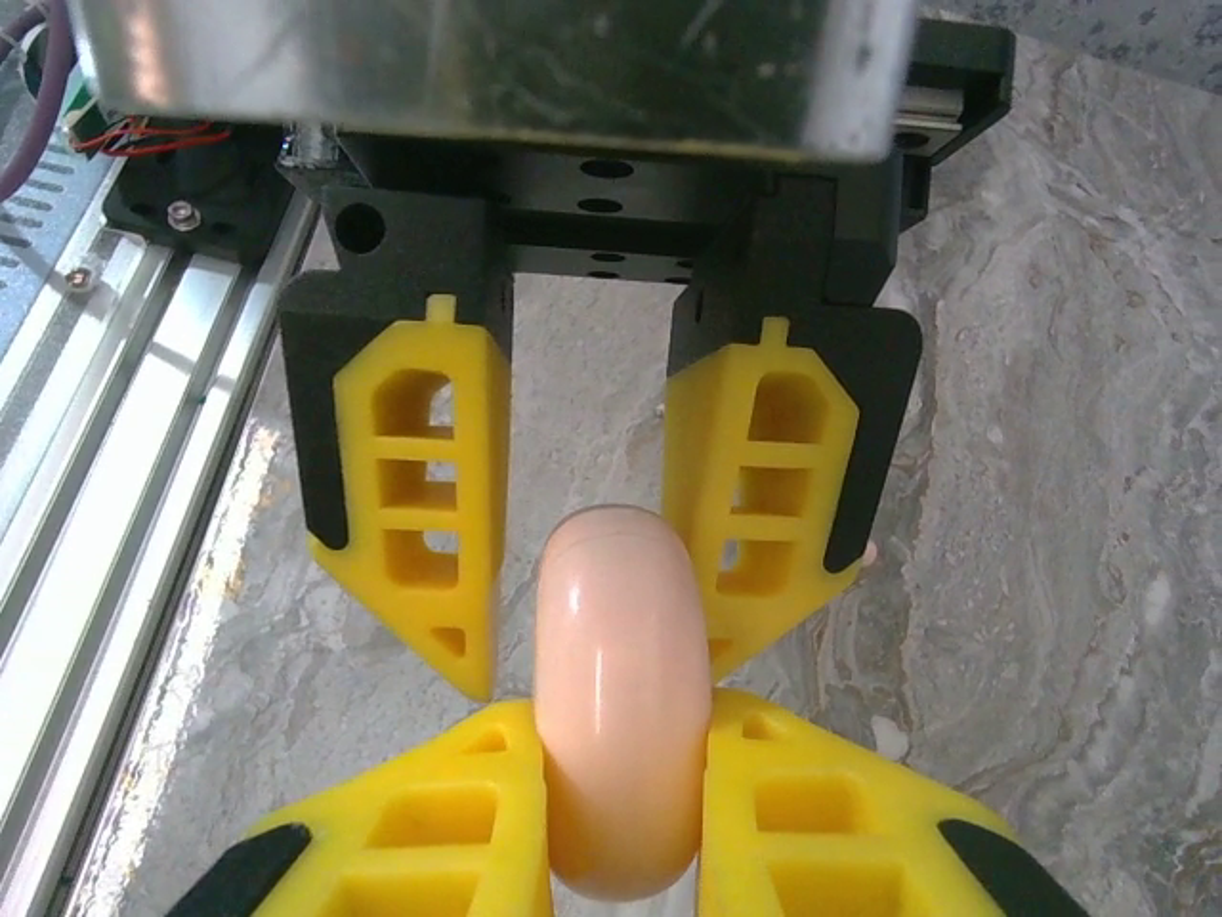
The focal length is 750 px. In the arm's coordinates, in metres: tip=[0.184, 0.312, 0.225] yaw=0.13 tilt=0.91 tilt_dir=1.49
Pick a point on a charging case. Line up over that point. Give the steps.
Charging case: pixel (615, 612)
Going straight down, the gripper lands at: (622, 741)
Error right in the picture ≈ -0.006 m
Error up in the picture ≈ 0.012 m
Picture right, in the arm's axes = (cos(yaw), sin(yaw)) = (cos(0.13), sin(0.13)) = (0.992, 0.130)
Picture up, in the arm's axes = (-sin(yaw), cos(yaw)) = (-0.130, 0.992)
Move = error right × picture right + error up × picture up = -0.006 × (0.992, 0.130) + 0.012 × (-0.130, 0.992) = (-0.008, 0.011) m
Target = tip + move = (0.184, 0.312) + (-0.008, 0.011) = (0.176, 0.323) m
Length of the move = √((-0.008)² + 0.011²) = 0.014 m
Lined up before the move (within 0.02 m)? 0.014 < 0.02, so yes
